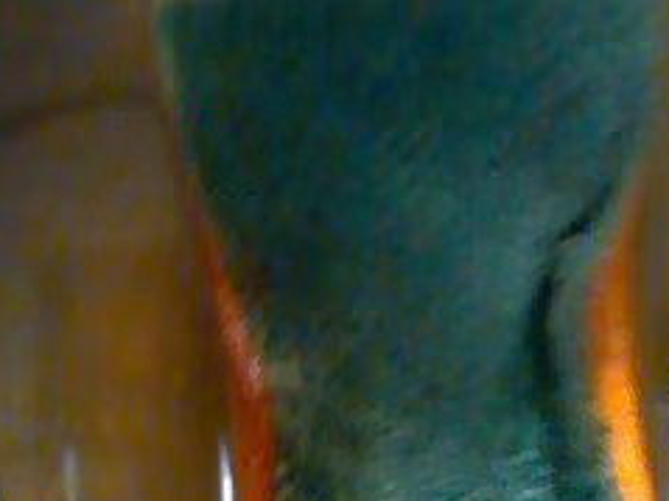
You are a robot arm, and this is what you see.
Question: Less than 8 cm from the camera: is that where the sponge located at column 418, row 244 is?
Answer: Nope

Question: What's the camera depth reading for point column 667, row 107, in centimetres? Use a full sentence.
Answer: The distance between the lens and point column 667, row 107 is 12.1 cm.

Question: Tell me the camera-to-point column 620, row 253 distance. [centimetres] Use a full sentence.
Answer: The camera is separated from point column 620, row 253 by 11.9 cm.

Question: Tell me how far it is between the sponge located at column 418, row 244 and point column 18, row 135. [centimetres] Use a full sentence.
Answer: The real-world distance between the sponge located at column 418, row 244 and point column 18, row 135 is approximately 5.5 cm.

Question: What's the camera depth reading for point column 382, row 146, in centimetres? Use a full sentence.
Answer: From the lens, point column 382, row 146 is about 10.9 cm away.

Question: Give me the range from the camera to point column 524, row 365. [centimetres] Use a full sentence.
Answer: Point column 524, row 365 is at a depth of 11.2 cm.

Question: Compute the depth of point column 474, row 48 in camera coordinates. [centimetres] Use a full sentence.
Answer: Measured from the camera, point column 474, row 48 is 10.7 cm away.

